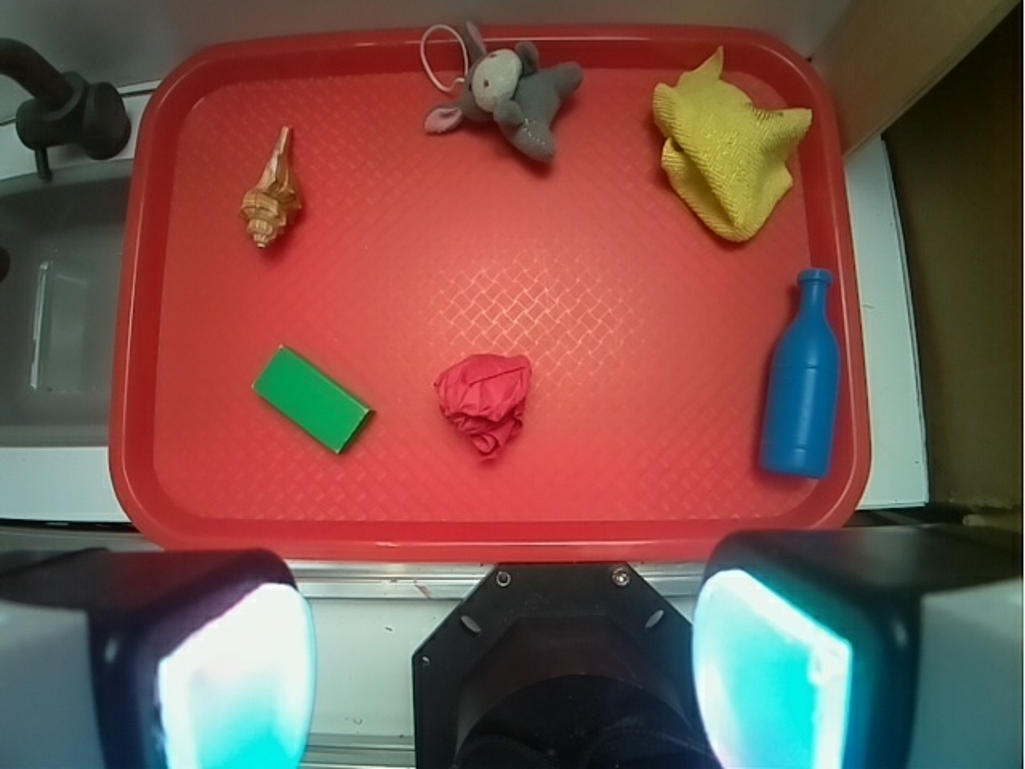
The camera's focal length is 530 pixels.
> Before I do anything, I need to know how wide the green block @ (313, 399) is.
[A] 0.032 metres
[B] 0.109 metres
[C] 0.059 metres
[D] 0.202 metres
[A] 0.032 metres
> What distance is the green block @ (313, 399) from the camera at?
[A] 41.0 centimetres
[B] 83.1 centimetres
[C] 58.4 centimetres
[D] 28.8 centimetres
[D] 28.8 centimetres
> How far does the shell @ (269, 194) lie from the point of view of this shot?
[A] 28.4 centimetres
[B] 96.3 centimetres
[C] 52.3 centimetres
[A] 28.4 centimetres
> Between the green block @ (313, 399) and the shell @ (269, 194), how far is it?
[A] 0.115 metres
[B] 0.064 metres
[A] 0.115 metres
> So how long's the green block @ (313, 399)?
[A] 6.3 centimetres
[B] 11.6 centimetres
[A] 6.3 centimetres
